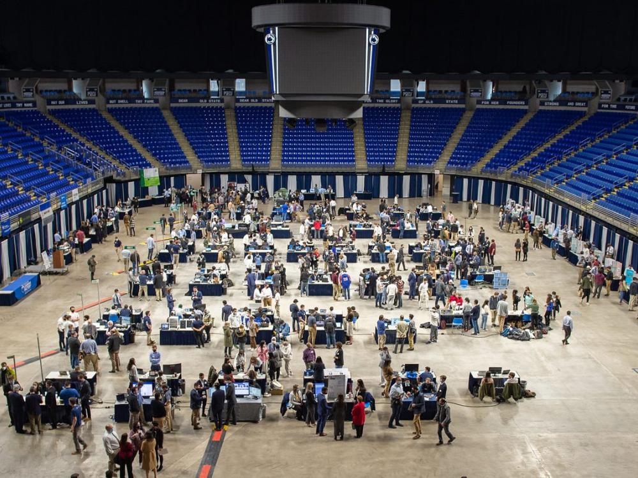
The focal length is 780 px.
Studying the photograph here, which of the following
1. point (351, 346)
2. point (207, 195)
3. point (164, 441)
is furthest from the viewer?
point (207, 195)

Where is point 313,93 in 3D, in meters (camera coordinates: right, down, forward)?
(-0.16, -4.18, 22.33)

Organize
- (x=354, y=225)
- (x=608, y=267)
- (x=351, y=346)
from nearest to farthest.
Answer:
(x=351, y=346)
(x=608, y=267)
(x=354, y=225)

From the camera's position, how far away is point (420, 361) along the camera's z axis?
23828 mm

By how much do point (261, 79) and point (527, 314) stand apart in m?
39.0

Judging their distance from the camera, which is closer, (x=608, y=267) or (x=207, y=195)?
(x=608, y=267)

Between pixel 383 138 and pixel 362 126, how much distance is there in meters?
2.16

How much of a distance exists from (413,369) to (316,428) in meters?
3.47

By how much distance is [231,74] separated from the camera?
42938mm

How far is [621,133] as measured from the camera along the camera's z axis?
1737 inches

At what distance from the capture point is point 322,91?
22.3 m

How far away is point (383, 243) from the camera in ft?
115

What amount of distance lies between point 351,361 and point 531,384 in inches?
208

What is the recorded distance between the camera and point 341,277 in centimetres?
2961

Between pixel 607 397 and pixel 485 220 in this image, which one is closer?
pixel 607 397

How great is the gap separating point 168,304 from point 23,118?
84.3ft

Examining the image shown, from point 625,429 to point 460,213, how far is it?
96.2 feet

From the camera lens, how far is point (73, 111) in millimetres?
52656

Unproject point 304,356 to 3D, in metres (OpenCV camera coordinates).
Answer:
(-0.41, 3.37, 22.25)

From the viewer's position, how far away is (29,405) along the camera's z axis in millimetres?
18844

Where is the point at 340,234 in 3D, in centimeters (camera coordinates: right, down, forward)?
(104, -23, 3781)

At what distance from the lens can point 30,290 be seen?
30875 mm

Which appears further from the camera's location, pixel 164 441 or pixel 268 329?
pixel 268 329
